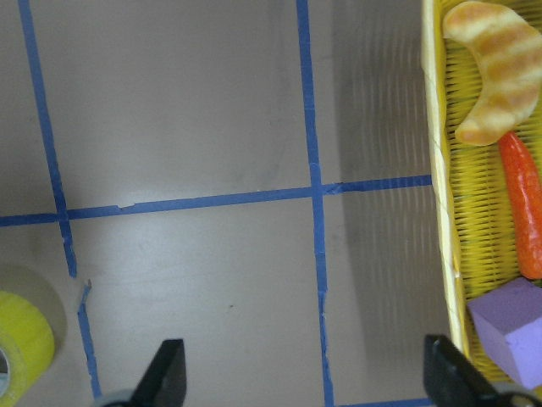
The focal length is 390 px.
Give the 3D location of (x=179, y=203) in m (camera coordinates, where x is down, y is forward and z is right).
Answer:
(-0.002, 0.371, -0.088)

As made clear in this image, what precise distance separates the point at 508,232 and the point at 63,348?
45.7 cm

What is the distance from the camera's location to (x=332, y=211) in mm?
372

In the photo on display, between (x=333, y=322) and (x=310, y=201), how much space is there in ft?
0.415

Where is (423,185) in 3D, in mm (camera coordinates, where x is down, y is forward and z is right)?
(-18, 366, 140)

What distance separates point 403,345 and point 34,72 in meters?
0.436

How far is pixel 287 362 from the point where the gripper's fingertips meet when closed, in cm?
26.6

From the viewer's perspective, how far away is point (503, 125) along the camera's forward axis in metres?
0.319

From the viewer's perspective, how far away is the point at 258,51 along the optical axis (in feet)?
1.125

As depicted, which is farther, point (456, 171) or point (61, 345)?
point (61, 345)

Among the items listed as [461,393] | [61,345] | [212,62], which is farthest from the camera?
[61,345]

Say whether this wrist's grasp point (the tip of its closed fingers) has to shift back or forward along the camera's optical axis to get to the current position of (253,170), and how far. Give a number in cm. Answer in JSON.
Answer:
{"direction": "forward", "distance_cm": 20.4}

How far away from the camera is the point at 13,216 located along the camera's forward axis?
0.376 m

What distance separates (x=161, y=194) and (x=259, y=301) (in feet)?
0.464

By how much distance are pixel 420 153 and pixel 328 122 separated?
0.293 feet

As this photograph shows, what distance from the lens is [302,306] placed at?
392mm

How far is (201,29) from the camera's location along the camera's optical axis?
33.9 centimetres

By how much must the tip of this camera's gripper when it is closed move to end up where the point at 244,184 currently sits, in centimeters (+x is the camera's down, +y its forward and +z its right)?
(-7.7, 20.7, -3.8)

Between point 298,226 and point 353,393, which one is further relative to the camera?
point 353,393

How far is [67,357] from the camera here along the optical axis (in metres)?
0.408

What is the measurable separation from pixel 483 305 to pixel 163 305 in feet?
0.998

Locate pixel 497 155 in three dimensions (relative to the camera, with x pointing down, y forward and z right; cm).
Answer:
(-4.4, 35.5, 20.4)

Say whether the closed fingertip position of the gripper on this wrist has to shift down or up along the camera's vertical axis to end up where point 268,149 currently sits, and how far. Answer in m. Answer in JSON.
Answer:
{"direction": "up", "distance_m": 0.108}

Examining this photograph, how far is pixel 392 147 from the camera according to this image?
1.177 feet

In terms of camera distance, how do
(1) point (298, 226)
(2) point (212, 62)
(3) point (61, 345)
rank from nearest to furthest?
(2) point (212, 62) < (1) point (298, 226) < (3) point (61, 345)

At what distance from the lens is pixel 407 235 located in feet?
1.233

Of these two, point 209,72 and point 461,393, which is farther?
point 209,72
